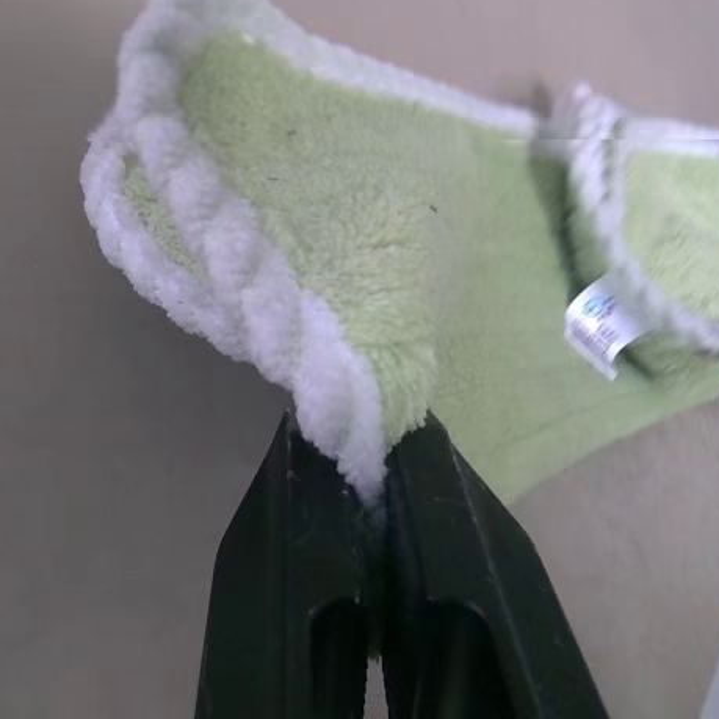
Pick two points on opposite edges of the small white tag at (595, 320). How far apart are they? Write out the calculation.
True size ≈ 2.2 cm
Endpoints: (574, 299), (624, 349)
Apparent size = √((624 - 574)² + (349 - 299)²) = 71 px
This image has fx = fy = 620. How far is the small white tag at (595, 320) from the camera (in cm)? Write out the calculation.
Depth = focal length × true size / apparent size = 620 × 2.2 / 71 = 19.2 cm
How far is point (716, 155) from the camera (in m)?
0.230
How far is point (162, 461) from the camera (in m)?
0.114
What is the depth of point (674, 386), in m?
0.200
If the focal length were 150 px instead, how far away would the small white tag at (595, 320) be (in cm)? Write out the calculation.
Depth = focal length × true size / apparent size = 150 × 2.2 / 71 = 4.6 cm
